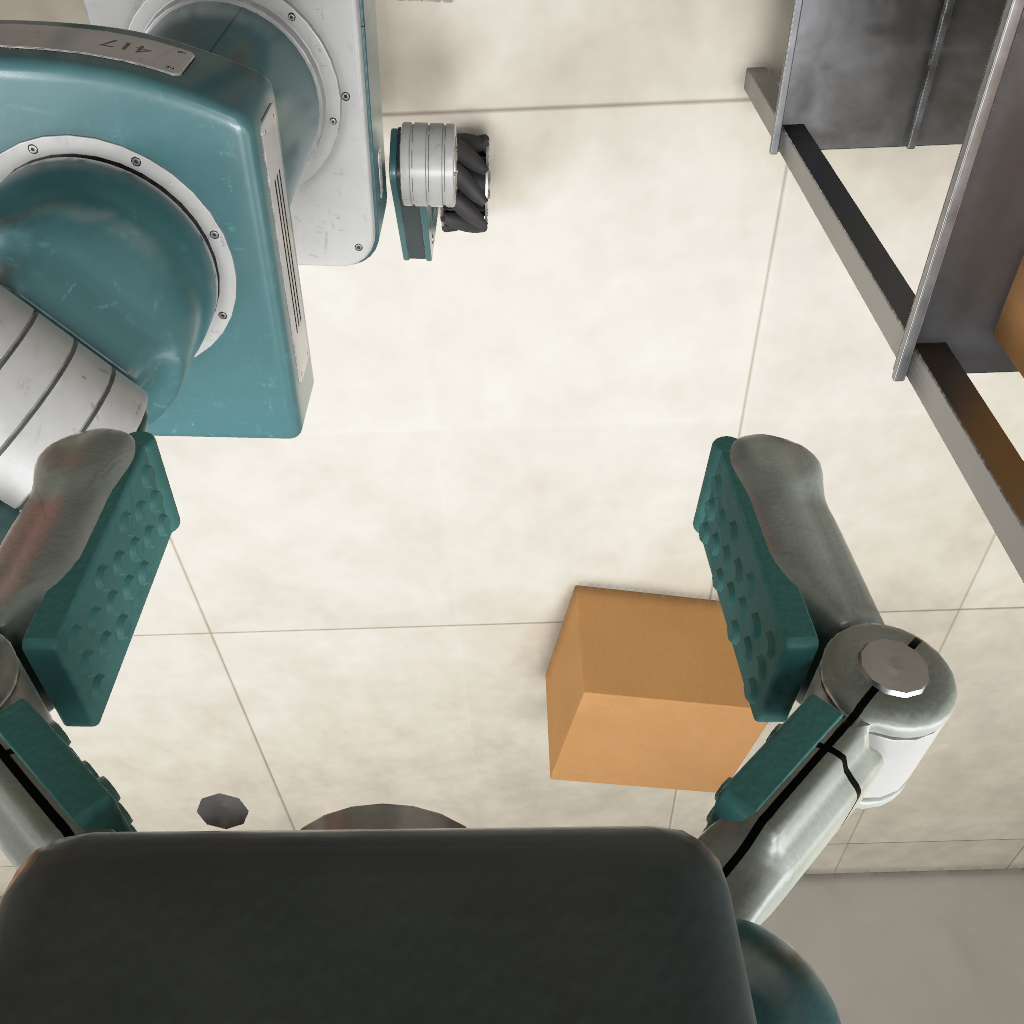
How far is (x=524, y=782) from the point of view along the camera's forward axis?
2679 mm

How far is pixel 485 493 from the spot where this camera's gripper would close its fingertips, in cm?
175.0

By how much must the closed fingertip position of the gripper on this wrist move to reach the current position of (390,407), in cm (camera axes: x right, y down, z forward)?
(-22.2, -19.4, 159.3)

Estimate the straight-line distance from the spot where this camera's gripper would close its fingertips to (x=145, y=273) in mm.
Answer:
460

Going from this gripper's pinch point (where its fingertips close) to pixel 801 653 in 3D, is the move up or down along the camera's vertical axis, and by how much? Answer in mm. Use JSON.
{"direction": "down", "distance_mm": 20}

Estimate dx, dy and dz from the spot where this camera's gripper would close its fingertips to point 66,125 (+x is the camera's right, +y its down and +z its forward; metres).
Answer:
(-0.253, -0.223, 0.409)

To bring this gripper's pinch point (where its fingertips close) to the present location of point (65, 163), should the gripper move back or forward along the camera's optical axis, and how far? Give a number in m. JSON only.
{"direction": "forward", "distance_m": 0.408}

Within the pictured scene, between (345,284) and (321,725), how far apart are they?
4.475ft

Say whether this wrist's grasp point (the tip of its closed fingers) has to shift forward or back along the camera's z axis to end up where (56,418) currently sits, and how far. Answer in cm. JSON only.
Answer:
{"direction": "forward", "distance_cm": 30.9}

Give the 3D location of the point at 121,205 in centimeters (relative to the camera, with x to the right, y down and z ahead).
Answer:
(-22.5, -17.7, 51.7)

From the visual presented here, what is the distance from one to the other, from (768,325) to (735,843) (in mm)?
1621

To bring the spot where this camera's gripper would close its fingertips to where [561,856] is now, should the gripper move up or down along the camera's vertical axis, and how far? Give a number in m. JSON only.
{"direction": "down", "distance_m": 0.020}

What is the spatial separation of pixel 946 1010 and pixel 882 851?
0.481 metres

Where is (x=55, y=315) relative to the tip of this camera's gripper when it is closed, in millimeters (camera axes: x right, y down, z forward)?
(-235, -100, 362)

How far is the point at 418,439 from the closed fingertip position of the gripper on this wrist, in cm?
166.3

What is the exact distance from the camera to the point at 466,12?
4.082 ft

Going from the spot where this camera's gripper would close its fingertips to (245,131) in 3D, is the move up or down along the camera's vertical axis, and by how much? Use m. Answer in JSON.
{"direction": "up", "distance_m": 0.221}

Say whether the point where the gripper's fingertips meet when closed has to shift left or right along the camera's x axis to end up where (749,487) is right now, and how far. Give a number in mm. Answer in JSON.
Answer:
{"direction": "right", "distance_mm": 38}

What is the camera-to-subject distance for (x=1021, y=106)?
2.100 ft

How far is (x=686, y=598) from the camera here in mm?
2097
